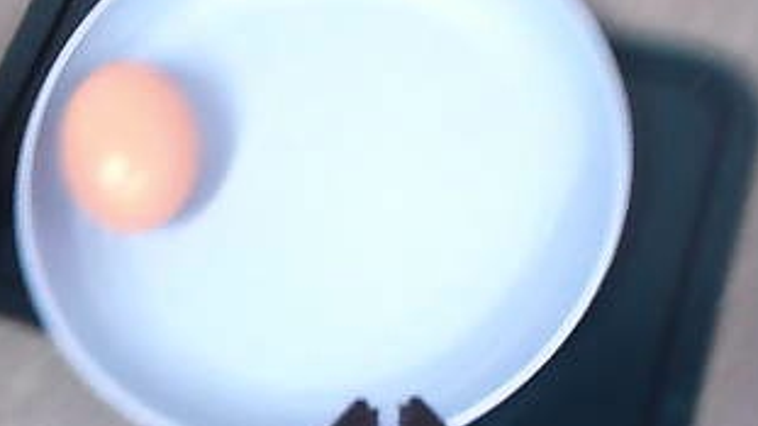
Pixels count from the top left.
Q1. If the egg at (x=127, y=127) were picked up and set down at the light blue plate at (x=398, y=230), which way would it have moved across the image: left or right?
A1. Right

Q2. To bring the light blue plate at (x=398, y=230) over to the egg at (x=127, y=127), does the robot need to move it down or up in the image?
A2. Up

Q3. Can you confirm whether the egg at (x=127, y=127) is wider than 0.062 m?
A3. No

